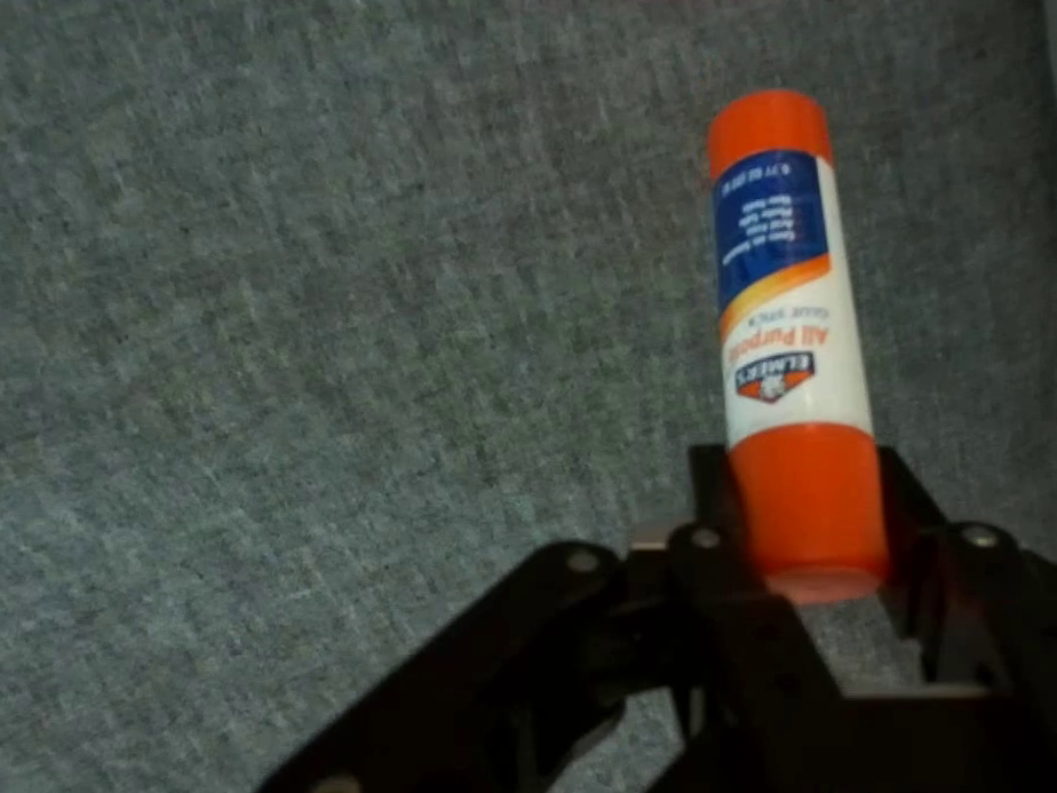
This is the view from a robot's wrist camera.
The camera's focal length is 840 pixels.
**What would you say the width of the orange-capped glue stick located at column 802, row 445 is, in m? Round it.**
0.03 meters

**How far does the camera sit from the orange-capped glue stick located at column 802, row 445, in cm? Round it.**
15 centimeters

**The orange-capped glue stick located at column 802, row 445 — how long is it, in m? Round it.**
0.11 meters

